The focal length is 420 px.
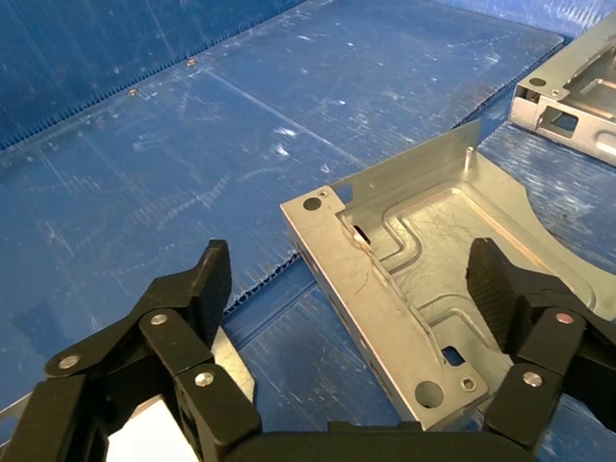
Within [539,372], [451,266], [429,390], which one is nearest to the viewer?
[539,372]

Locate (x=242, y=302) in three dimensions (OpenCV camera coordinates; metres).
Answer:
(-0.029, 0.032, 0.185)

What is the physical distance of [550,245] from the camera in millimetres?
176

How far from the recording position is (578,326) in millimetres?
100

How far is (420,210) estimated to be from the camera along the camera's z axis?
0.662ft

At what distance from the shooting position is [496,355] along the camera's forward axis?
0.492ft

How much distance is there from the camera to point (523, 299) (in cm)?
11.7

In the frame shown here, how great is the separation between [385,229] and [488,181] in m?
0.059

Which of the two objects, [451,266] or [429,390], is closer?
[429,390]

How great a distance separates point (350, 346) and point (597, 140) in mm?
159

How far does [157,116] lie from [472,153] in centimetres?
21.5

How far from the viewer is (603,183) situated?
0.195 m

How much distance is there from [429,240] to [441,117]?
0.094 metres

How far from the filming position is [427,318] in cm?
16.4

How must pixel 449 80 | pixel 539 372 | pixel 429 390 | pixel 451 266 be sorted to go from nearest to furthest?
pixel 539 372
pixel 429 390
pixel 451 266
pixel 449 80

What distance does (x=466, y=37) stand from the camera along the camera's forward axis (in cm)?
30.8

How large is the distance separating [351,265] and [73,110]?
0.273m

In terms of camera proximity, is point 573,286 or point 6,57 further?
point 6,57

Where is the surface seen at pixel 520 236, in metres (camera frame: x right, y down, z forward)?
(0.094, 0.002, 0.181)

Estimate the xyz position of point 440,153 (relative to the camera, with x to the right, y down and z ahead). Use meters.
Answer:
(0.065, -0.038, 0.203)

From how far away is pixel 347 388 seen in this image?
0.498 ft

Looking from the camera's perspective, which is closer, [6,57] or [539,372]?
[539,372]

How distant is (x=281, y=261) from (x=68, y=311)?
0.333ft
